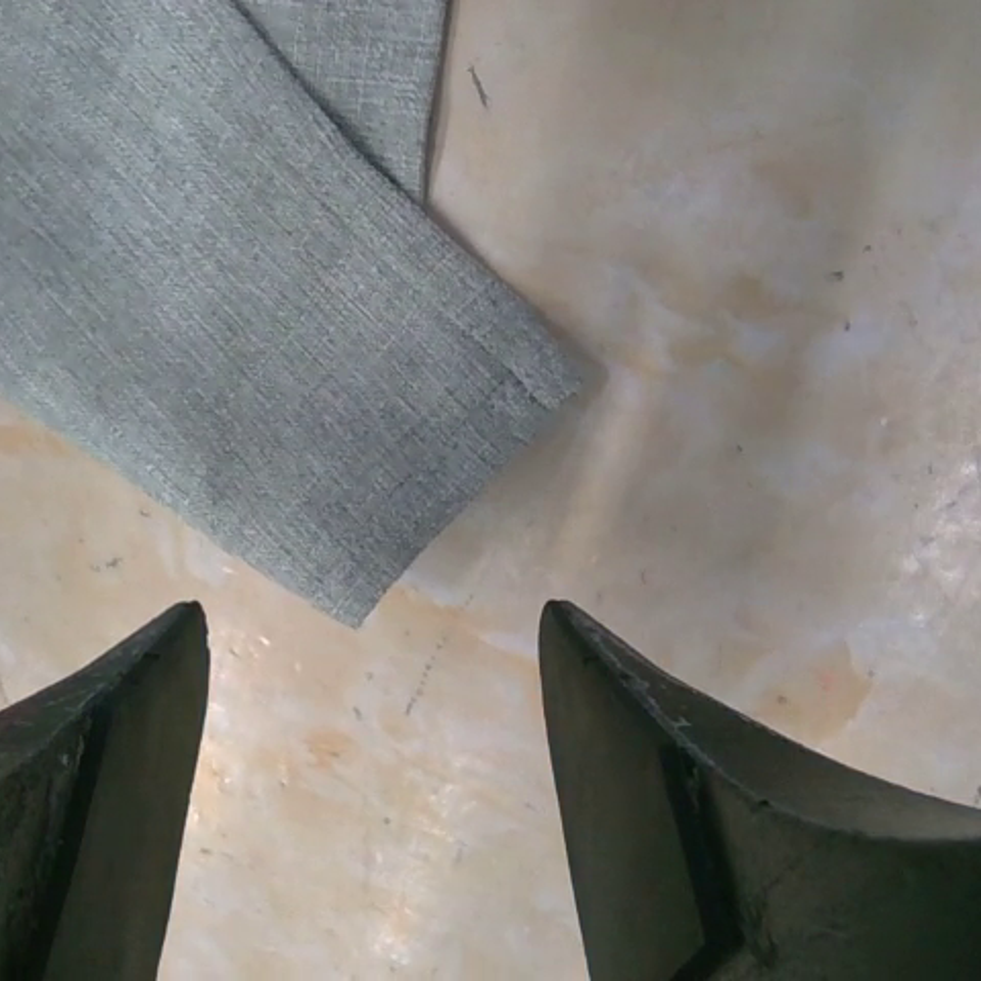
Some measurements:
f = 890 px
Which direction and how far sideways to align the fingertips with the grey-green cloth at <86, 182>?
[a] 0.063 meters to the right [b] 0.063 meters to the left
b
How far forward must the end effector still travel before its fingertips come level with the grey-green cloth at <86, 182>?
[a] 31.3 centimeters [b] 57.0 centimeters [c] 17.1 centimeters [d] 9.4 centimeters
d
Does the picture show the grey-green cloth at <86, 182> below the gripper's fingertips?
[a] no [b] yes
a
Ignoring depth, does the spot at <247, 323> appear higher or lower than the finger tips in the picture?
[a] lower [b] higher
b
